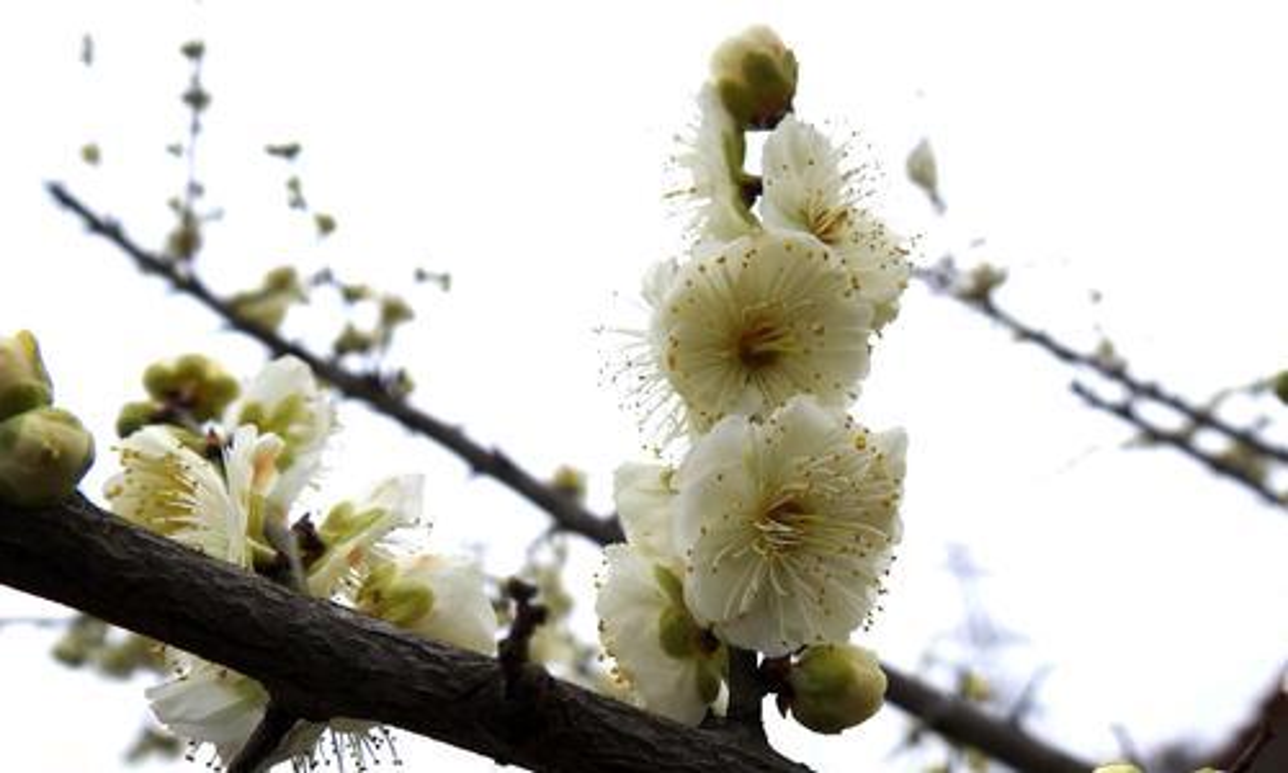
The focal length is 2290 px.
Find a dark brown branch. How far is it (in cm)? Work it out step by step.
Position in the image: (354, 385)
Edge pixels: (50, 189), (616, 539)
Size in pixels = sqrt((616 - 50)^2 + (539 - 189)^2) = 665 px
Actual size ≈ 11.6 cm
Distance from the camera = focal length * actual size / size in pixels = 2290 * 11.6 / 665 = 39.9 cm
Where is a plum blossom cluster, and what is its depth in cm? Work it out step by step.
Position in the image: (758, 421)
Edge pixels: (717, 709), (779, 39)
Size in pixels = sqrt((779 - 717)^2 + (709 - 39)^2) = 673 px
Actual size ≈ 7.3 cm
Distance from the camera = focal length * actual size / size in pixels = 2290 * 7.3 / 673 = 24.8 cm
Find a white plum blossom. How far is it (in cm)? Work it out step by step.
Position in the image: (789, 526)
Edge pixels: (738, 645), (833, 410)
Size in pixels = sqrt((833 - 738)^2 + (645 - 410)^2) = 253 px
Actual size ≈ 2.7 cm
Distance from the camera = focal length * actual size / size in pixels = 2290 * 2.7 / 253 = 24.4 cm
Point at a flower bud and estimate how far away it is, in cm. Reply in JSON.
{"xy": [835, 686], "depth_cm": 23.1}
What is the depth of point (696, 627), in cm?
24.0
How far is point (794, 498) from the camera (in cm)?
24.8
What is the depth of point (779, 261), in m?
0.246
